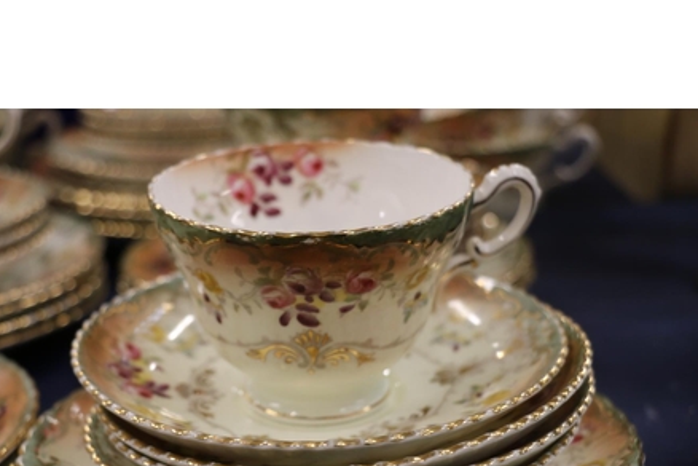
How much jaw opening does the teacup seen at column 324, row 259 require in m? Just the number.
=> 0.106
Could you estimate how far the teacup rim seen at column 305, row 233 is from the camera in m? Just the number.
=> 0.422
How long is the teacup rim seen at column 305, row 233 in reality in m? Just the number.
=> 0.091
depth of the teacup seen at column 324, row 259
Give it in m. Just the number.
=> 0.427
What's the length of the vector from the teacup rim seen at column 305, row 233 to the teacup seen at column 324, row 259 in m? Just the number.
=> 0.010
